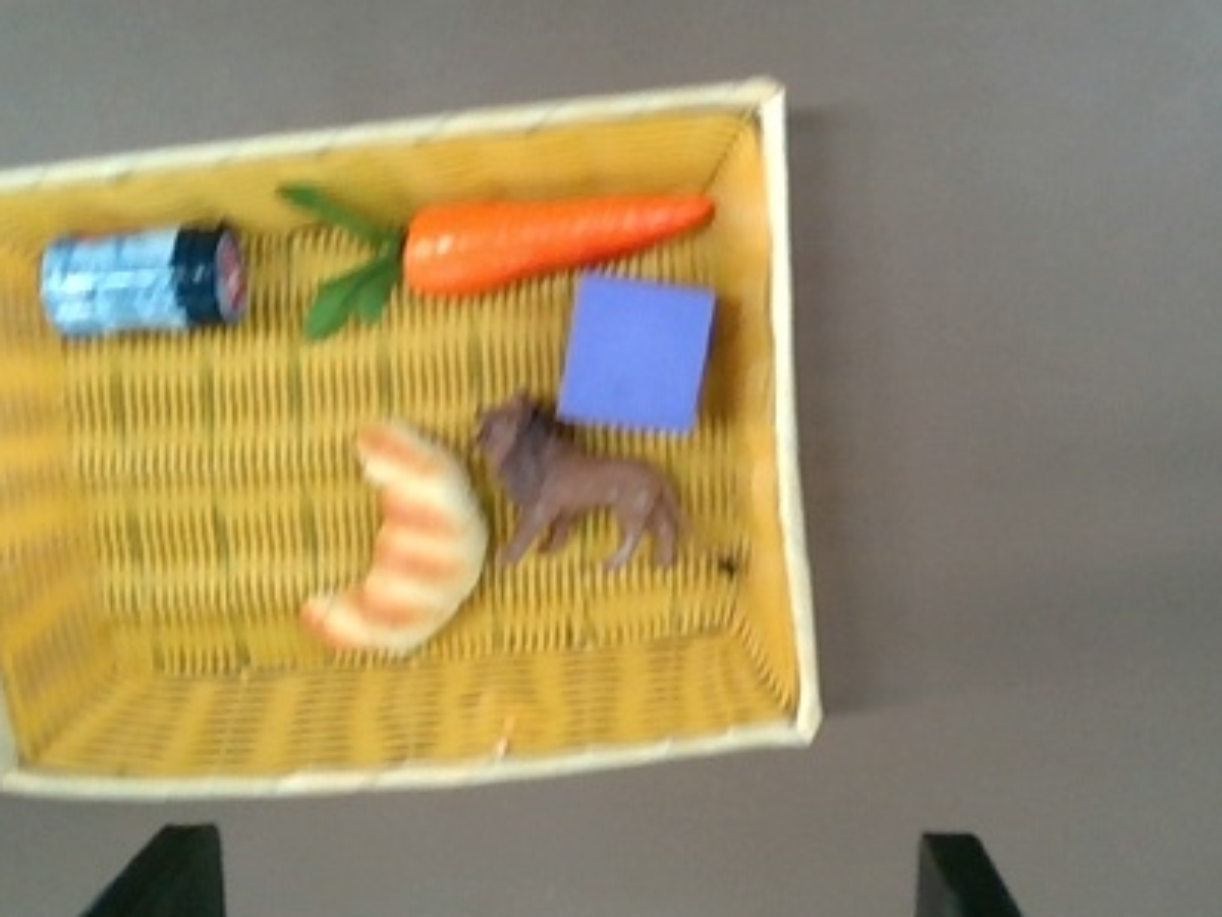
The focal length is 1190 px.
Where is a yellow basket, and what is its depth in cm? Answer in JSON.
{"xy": [777, 395], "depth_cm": 49.9}
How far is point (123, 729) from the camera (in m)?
0.566
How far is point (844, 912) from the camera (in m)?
0.605
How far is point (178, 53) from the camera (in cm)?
55.9
